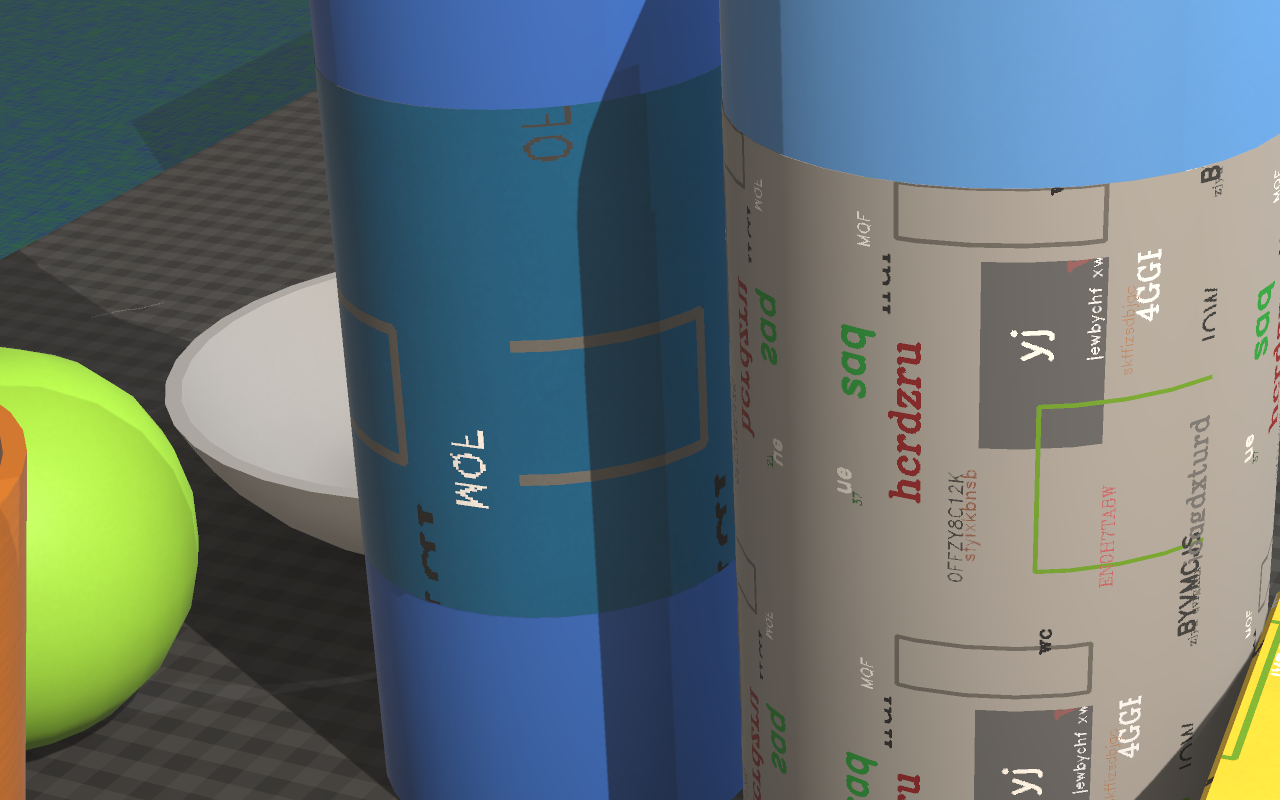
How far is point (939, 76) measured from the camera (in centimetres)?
27.2

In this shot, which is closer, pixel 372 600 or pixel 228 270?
pixel 372 600

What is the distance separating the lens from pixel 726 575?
36.7 cm

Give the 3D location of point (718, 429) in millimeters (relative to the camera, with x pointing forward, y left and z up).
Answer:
(357, -11, -4)

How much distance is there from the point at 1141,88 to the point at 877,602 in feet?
0.23

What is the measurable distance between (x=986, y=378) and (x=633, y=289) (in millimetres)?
67

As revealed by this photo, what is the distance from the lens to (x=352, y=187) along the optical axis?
1.121ft

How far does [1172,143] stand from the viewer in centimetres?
27.6

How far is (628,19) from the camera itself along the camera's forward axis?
1.060 feet

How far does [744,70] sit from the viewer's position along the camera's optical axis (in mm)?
293

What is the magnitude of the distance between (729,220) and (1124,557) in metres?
0.06

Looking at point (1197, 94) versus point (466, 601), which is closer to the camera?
point (1197, 94)

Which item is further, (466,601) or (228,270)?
(228,270)

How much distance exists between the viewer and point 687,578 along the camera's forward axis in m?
0.36

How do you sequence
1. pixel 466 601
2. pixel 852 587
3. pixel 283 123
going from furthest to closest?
pixel 283 123
pixel 466 601
pixel 852 587

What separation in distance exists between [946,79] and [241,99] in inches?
118.67

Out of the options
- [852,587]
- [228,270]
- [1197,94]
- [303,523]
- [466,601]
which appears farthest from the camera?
[228,270]

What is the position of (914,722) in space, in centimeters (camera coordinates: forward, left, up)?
(30.7, -3.4, -3.9)

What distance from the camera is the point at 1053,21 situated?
26.8 centimetres

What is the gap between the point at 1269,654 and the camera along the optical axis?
1.032 feet

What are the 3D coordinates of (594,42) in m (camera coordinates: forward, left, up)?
(0.322, 0.006, 0.046)

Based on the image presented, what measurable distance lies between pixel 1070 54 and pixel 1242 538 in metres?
0.07

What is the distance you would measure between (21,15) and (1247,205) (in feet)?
11.56
